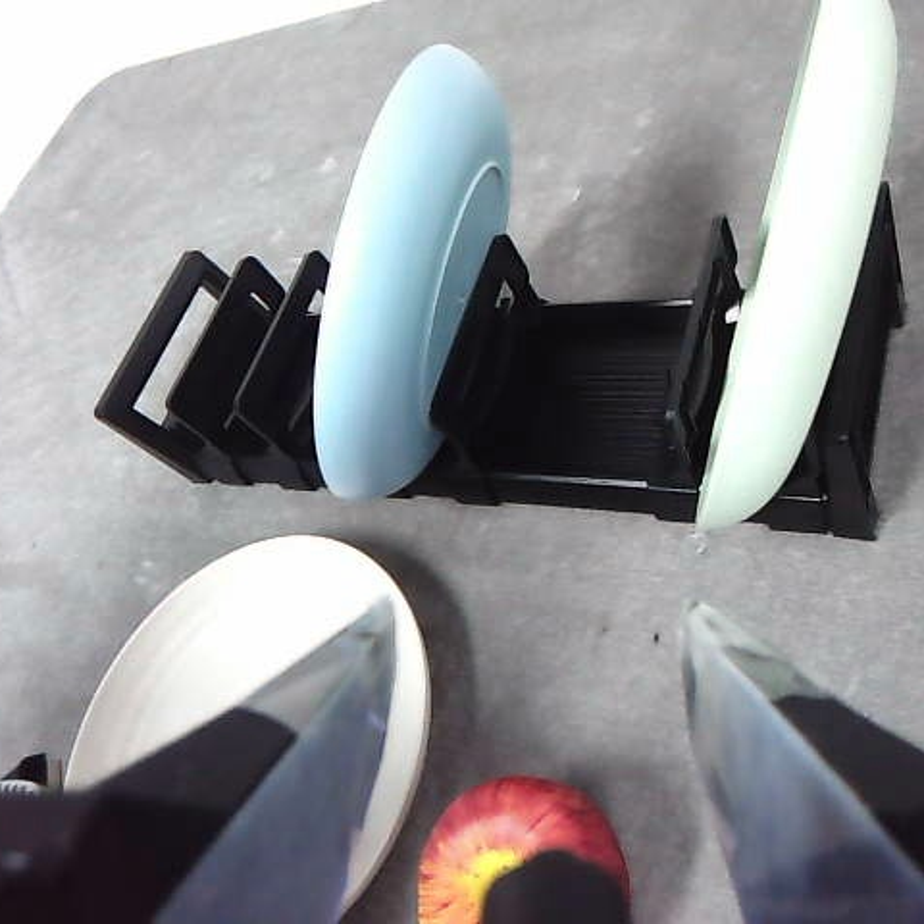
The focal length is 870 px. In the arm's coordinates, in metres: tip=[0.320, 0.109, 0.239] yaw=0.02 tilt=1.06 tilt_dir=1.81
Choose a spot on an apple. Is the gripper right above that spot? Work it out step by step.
Apple: at (511, 819)
Going straight down, the gripper lands at: (771, 899)
Error right in the image: about -0.075 m
Error up in the image: about 0.019 m
Image right, in the arm's axes = (cos(yaw), sin(yaw)) = (cos(0.02), sin(0.02)) = (1.000, 0.020)
Image up, in the arm's axes = (-sin(yaw), cos(yaw)) = (-0.020, 1.000)
Move = error right * image right + error up * image up = -0.075 * (1.000, 0.020) + 0.019 * (-0.020, 1.000) = (-0.075, 0.017) m
New position = tip + move = (0.320, 0.109) + (-0.075, 0.017) = (0.245, 0.126) m
Distance to move = sqrt((-0.075)^2 + 0.017^2) = 0.077 m
Lined up (within 0.02 m)? 0.077 >= 0.02, so no
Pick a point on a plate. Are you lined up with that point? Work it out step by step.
Plate: at (424, 212)
Going straight down, the gripper lands at: (771, 899)
Error right in the image: about -0.063 m
Error up in the image: about 0.192 m
Image right, in the arm's axes = (cos(yaw), sin(yaw)) = (cos(0.02), sin(0.02)) = (1.000, 0.020)
Image up, in the arm's axes = (-sin(yaw), cos(yaw)) = (-0.020, 1.000)
Move = error right * image right + error up * image up = -0.063 * (1.000, 0.020) + 0.192 * (-0.020, 1.000) = (-0.067, 0.191) m
New position = tip + move = (0.320, 0.109) + (-0.067, 0.191) = (0.253, 0.300) m
Distance to move = sqrt((-0.067)^2 + 0.191^2) = 0.202 m
Lined up (within 0.02 m)? 0.202 >= 0.02, so no
